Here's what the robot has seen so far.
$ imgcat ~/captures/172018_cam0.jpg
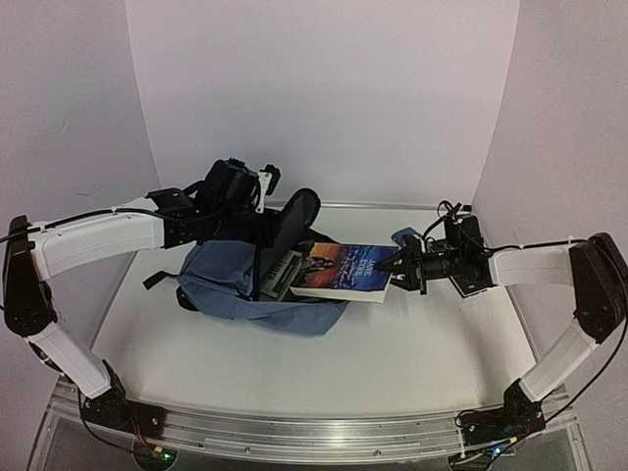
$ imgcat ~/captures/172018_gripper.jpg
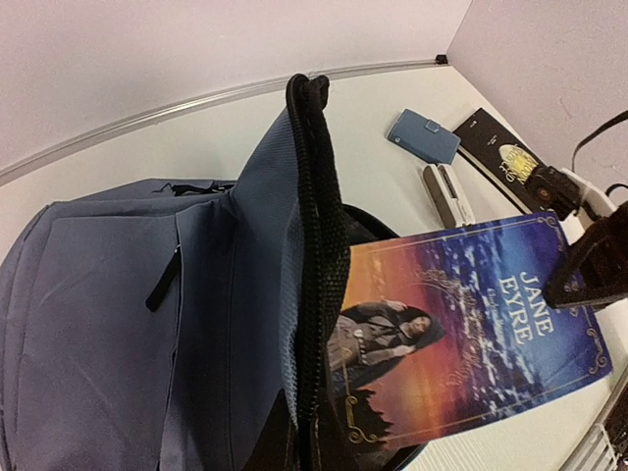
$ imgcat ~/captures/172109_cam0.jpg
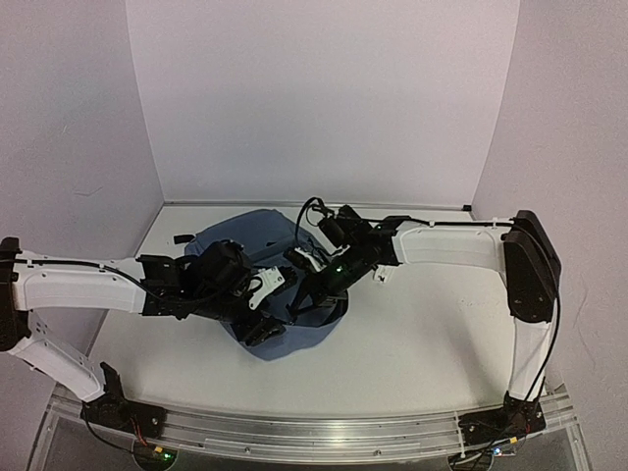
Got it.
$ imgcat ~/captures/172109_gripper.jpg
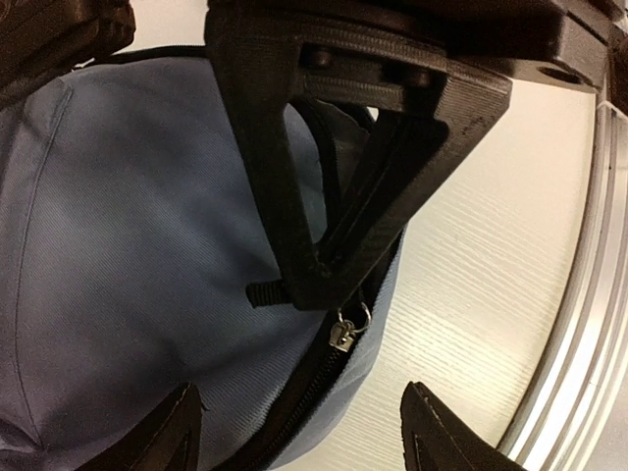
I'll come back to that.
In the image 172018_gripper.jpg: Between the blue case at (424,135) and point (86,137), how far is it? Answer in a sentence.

Point (86,137) and the blue case at (424,135) sit about 20 inches from each other.

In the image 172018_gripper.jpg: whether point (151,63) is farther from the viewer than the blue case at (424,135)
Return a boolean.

False

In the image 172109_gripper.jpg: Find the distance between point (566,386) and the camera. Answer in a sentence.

As far as I can tell, point (566,386) is 7 inches from the camera.

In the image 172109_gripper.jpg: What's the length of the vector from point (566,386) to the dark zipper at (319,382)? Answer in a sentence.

As the crow flies, point (566,386) to the dark zipper at (319,382) is 9 inches.

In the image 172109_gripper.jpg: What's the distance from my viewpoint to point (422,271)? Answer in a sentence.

Along the camera's viewing axis, point (422,271) is 9 inches out.

